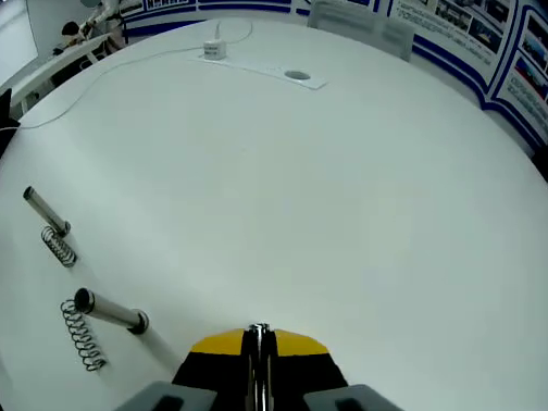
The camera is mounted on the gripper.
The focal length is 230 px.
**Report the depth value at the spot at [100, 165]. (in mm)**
Roughly 188 mm.

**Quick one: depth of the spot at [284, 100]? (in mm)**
Roughly 272 mm.

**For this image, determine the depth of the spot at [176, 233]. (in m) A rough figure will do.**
Roughly 0.15 m.

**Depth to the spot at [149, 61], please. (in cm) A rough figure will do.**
Roughly 39 cm.

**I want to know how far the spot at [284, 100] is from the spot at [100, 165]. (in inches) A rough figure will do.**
Roughly 9 in.

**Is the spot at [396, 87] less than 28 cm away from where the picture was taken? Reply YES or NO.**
NO.

